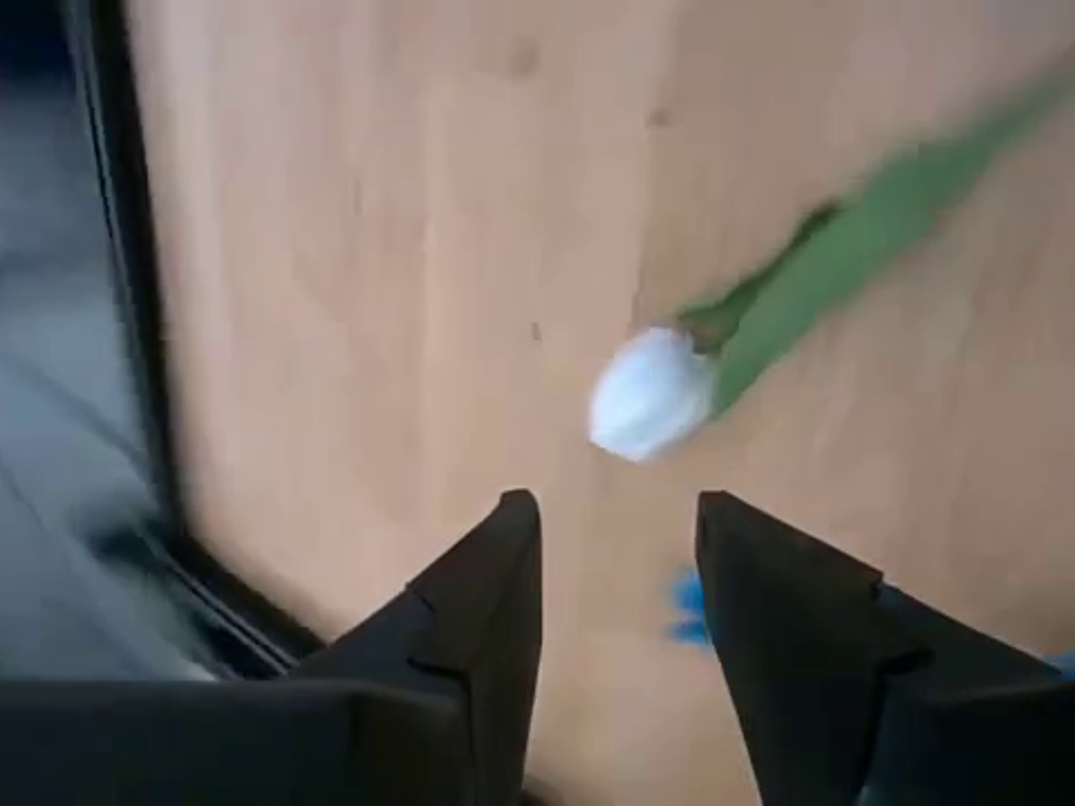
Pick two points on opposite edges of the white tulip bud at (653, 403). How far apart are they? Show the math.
Actual size ≈ 3.6 cm
Edge pixels: (614, 359), (684, 437)
Size in the image = √((684 − 614)² + (437 − 359)²) = 105 px
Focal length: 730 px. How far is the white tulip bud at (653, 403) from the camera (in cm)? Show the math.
Depth = focal length × actual size / size in the image = 730 × 3.6 / 105 = 25.0 cm
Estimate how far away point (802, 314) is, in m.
0.213
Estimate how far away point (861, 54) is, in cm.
18.5
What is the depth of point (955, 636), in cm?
6.3
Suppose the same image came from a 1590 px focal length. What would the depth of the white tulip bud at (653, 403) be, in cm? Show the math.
Depth = focal length × actual size / size in the image = 1590 × 3.6 / 105 = 54.5 cm
